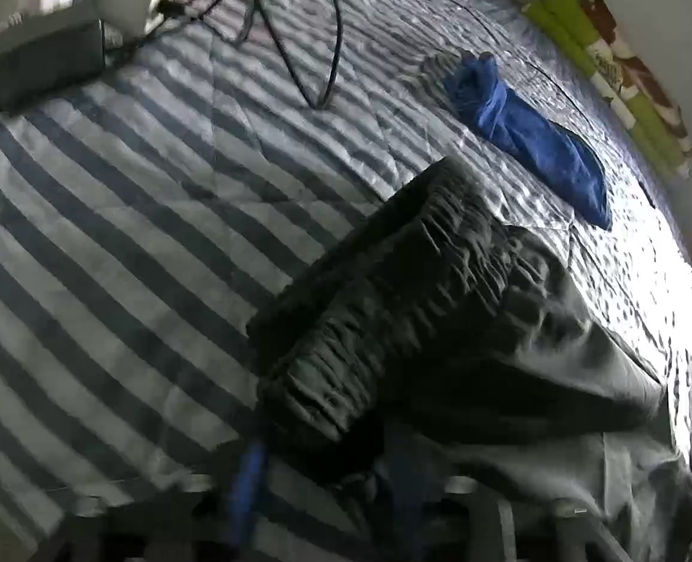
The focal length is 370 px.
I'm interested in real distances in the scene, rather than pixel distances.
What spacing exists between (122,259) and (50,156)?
83 mm

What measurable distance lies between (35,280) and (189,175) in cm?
9.5

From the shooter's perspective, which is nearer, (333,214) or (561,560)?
(561,560)

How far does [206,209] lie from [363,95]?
17.0 cm

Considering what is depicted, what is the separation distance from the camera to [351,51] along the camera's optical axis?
295 millimetres

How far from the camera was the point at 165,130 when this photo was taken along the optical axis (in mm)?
182

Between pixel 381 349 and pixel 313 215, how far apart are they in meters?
0.104

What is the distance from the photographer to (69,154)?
151 millimetres

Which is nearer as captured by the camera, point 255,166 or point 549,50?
point 255,166

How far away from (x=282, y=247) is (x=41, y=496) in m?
0.165

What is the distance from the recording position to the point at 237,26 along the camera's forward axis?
9.76 inches

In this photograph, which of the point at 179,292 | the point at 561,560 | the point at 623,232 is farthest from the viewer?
the point at 623,232

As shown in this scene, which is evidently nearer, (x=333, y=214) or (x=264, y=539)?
(x=264, y=539)

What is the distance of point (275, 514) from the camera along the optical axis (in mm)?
133

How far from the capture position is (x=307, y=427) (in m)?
0.104

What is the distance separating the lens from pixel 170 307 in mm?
150

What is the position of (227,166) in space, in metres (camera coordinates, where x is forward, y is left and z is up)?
(0.191, 0.064, 0.064)

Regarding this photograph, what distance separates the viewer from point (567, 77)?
0.796 m

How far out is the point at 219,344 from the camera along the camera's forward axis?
153 millimetres

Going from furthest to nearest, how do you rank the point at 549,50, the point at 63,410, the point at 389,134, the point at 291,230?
the point at 549,50, the point at 389,134, the point at 291,230, the point at 63,410

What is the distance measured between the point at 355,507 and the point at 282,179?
0.572 feet

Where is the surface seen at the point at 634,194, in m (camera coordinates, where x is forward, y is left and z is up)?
(0.636, -0.650, 0.213)

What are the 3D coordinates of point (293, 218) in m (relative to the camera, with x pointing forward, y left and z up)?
(0.196, 0.028, 0.033)
